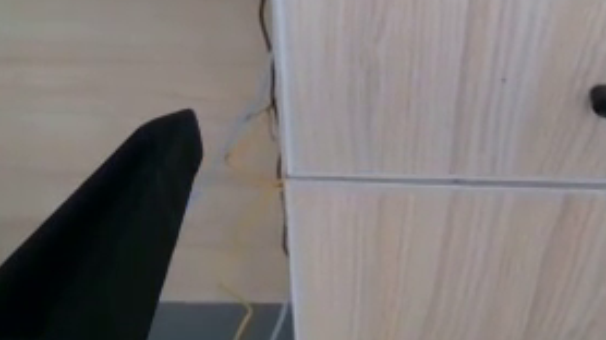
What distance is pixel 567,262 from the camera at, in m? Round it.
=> 0.44
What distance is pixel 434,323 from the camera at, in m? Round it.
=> 0.50
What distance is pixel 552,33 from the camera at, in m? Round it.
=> 0.33
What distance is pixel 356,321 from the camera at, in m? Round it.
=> 0.50
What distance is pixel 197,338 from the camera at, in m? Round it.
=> 1.25
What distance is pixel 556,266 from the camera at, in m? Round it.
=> 0.45
